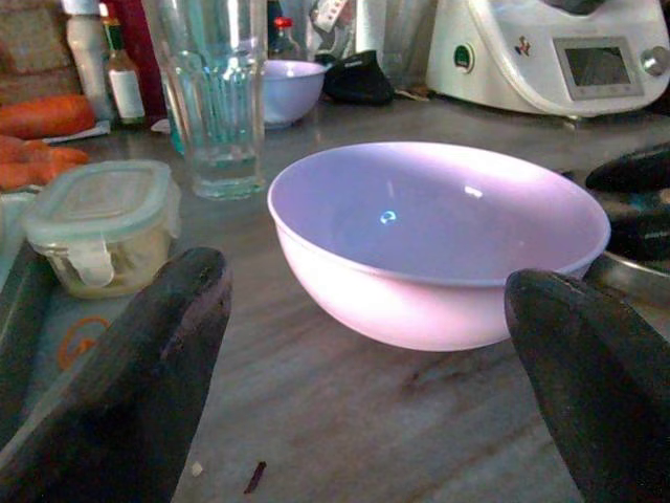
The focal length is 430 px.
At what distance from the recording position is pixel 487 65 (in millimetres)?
531

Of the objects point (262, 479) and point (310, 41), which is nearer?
point (262, 479)

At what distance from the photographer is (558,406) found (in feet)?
0.26

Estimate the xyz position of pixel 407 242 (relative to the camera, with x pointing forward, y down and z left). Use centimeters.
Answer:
(23.1, -0.4, -3.7)

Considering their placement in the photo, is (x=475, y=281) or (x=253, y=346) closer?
(x=475, y=281)

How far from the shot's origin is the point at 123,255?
0.20 metres

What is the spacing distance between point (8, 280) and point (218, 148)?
153 mm

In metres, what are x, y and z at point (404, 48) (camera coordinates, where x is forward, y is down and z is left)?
(0.660, -0.314, -0.101)

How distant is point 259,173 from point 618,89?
1.499 feet

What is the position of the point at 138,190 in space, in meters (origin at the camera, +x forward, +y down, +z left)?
(0.227, -0.032, 0.108)

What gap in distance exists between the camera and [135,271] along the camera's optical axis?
8.28 inches

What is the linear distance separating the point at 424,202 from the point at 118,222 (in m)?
0.16

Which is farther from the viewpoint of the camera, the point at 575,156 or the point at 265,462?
the point at 575,156

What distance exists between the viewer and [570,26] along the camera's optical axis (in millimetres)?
508

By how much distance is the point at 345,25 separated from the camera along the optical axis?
59.3cm

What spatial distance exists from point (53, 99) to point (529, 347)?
1.728 feet

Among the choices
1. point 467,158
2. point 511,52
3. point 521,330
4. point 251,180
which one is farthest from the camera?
point 511,52

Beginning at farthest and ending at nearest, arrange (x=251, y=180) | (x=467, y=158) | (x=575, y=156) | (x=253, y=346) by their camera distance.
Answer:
(x=575, y=156) > (x=251, y=180) > (x=467, y=158) > (x=253, y=346)

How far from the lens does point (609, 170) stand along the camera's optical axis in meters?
0.26

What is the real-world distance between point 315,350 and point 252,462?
0.05 metres

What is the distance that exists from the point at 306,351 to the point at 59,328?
0.12 meters

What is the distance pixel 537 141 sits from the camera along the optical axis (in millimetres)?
443

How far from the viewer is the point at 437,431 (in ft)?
0.48
